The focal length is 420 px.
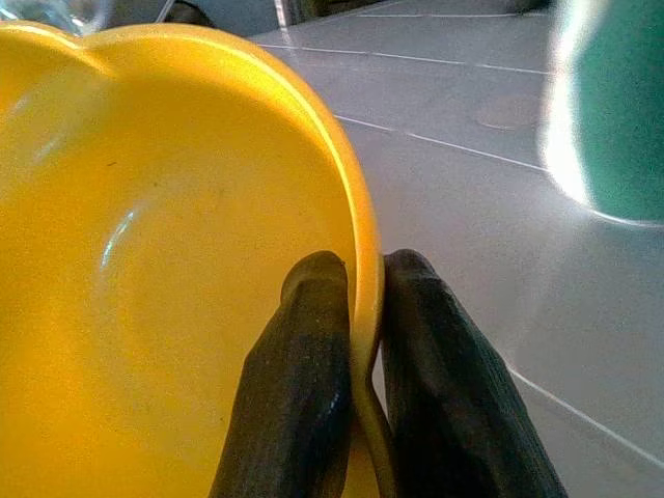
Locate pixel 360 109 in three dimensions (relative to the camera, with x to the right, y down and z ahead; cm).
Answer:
(2.1, -9.6, 30.2)

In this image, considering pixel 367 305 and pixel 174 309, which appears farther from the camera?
pixel 174 309

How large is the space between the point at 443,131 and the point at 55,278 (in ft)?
0.69

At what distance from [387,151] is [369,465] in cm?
20.4

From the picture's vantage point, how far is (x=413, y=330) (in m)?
0.07

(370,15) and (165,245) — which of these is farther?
(370,15)

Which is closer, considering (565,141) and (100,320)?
(100,320)

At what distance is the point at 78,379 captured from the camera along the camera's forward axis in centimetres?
13.2

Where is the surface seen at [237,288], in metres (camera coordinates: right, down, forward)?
(-0.027, 0.013, 0.122)

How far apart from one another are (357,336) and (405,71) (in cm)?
31.2

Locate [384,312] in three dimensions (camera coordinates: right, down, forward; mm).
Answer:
(9, 12, 73)

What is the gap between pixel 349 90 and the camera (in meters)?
0.33

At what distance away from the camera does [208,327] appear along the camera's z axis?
0.12 metres

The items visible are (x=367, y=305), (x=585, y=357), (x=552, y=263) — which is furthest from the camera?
(x=552, y=263)

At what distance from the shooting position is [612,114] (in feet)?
0.46

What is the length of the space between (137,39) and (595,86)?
139mm

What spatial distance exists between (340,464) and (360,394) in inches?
0.41

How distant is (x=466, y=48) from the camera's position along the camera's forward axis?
337 mm

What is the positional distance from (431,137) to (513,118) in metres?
0.05

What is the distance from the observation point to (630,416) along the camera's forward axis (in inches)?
4.44

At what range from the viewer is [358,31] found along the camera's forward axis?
451 millimetres

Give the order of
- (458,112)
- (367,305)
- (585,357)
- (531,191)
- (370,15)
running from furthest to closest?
1. (370,15)
2. (458,112)
3. (531,191)
4. (585,357)
5. (367,305)

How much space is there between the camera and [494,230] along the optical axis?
0.18 m
